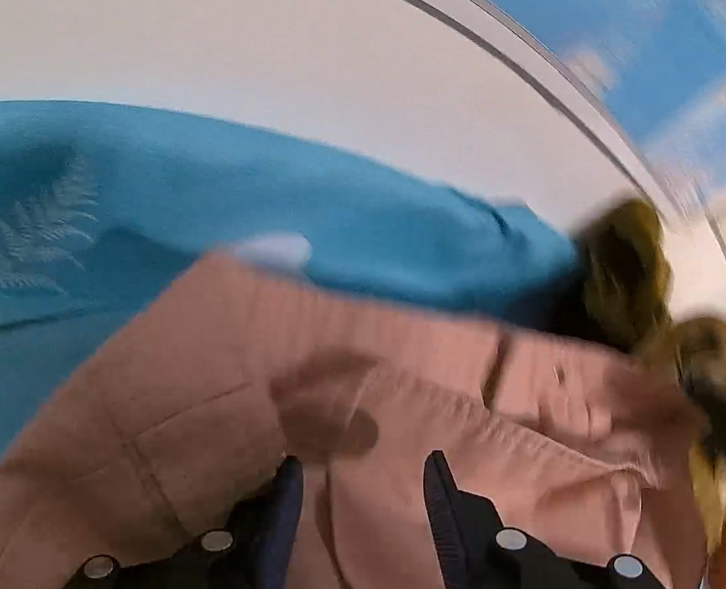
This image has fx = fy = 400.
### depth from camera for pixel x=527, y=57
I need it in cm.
16.8 cm.

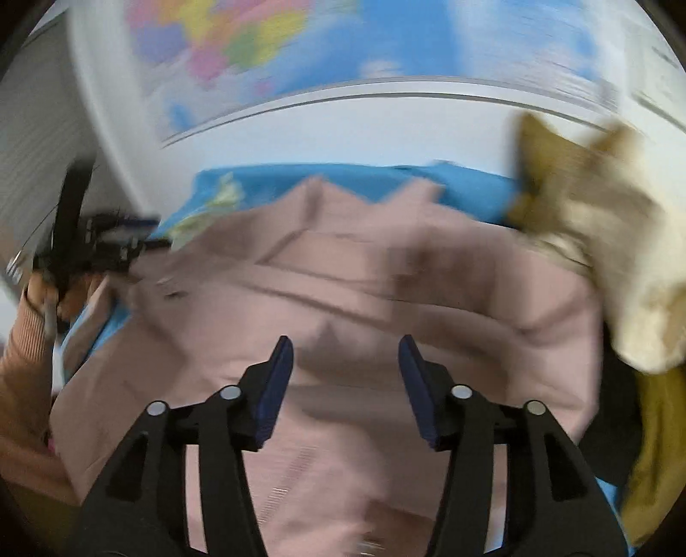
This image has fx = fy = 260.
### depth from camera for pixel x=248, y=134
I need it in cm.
33.8 cm.

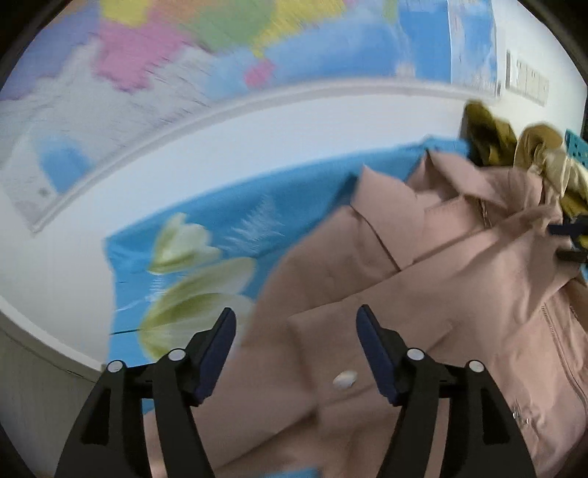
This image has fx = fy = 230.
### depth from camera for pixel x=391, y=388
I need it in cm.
6.4 cm.

